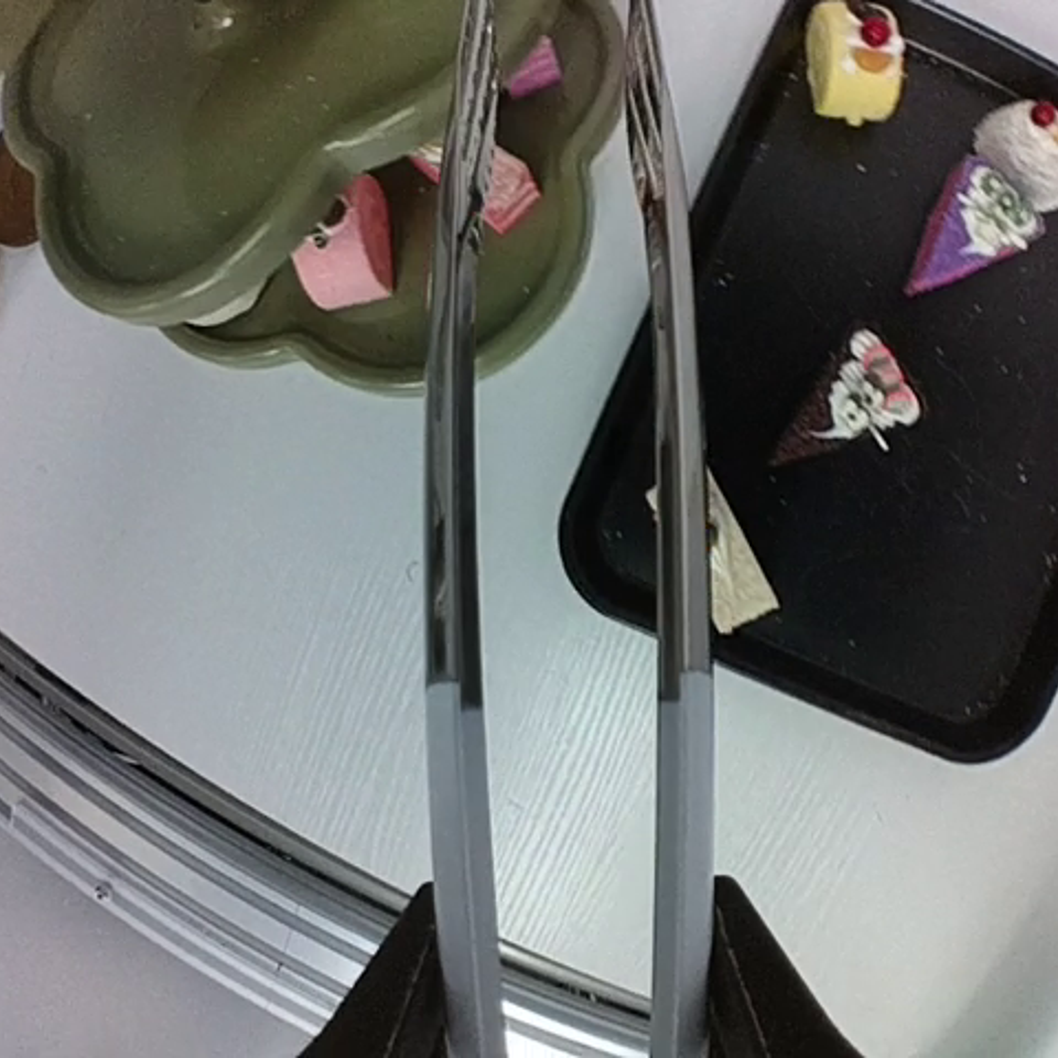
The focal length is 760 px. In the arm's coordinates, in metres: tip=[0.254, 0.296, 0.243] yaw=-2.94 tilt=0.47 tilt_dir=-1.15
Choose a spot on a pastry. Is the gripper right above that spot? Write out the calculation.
Pastry: at (860, 397)
Going straight down, the gripper lands at: (640, 645)
Offset right in the image ≈ 0.093 m
Offset up in the image ≈ 0.104 m
Image right, in the arm's axes = (cos(yaw), sin(yaw)) = (cos(-2.94), sin(-2.94)) = (-0.980, -0.200)
Image up, in the arm's axes = (-sin(yaw), cos(yaw)) = (0.200, -0.980)
Move = offset right × image right + offset up × image up = 0.093 × (-0.980, -0.200) + 0.104 × (0.200, -0.980) = (-0.070, -0.121) m
Target = tip + move = (0.254, 0.296) + (-0.070, -0.121) = (0.184, 0.175) m
Length of the move = √((-0.070)² + (-0.121)²) = 0.140 m
Lined up (within 0.02 m)? 0.140 ≥ 0.02, so no
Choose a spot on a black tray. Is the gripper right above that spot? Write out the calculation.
Black tray: at (935, 567)
Going straight down, the gripper lands at: (640, 645)
Offset right in the image ≈ 0.137 m
Offset up in the image ≈ 0.033 m
Image right, in the arm's axes = (cos(yaw), sin(yaw)) = (cos(-2.94), sin(-2.94)) = (-0.980, -0.200)
Image up, in the arm's axes = (-sin(yaw), cos(yaw)) = (0.200, -0.980)
Move = offset right × image right + offset up × image up = 0.137 × (-0.980, -0.200) + 0.033 × (0.200, -0.980) = (-0.128, -0.060) m
Target = tip + move = (0.254, 0.296) + (-0.128, -0.060) = (0.126, 0.236) m
Length of the move = √((-0.128)² + (-0.060)²) = 0.141 m
Lined up (within 0.02 m)? 0.141 ≥ 0.02, so no
